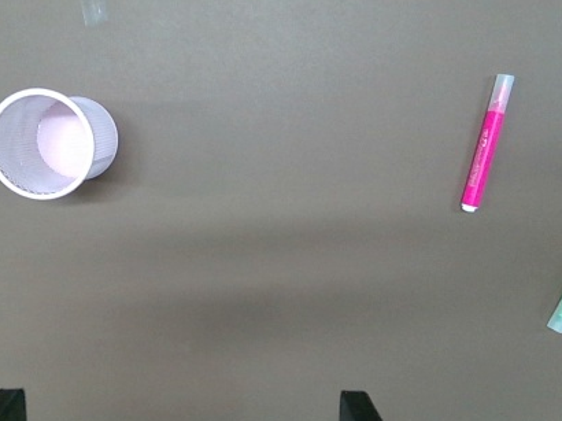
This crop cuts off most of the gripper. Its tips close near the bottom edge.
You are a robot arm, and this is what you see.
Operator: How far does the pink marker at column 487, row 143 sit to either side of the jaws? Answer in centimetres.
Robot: right 26.2
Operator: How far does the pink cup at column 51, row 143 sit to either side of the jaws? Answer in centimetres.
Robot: left 14.6
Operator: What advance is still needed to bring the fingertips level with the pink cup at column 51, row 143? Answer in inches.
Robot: 13.4
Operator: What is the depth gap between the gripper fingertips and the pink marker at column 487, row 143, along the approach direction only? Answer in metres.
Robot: 0.340
